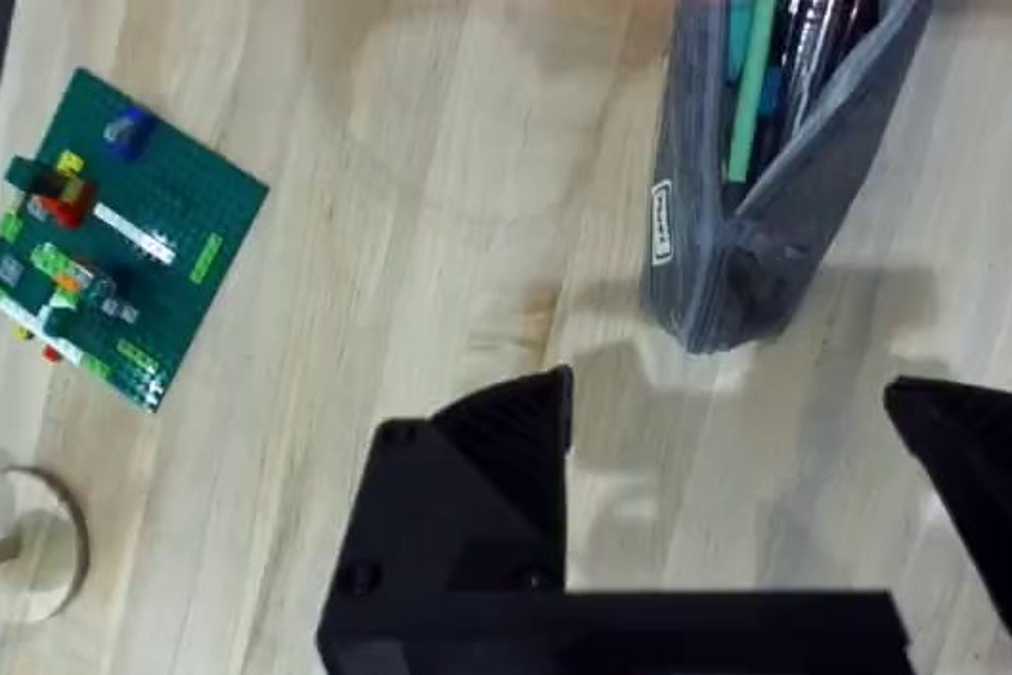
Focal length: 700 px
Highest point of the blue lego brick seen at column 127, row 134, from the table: 2.0cm
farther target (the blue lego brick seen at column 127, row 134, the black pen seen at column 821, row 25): the blue lego brick
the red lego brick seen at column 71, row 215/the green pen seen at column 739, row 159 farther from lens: the red lego brick
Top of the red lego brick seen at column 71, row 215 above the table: 2.0cm
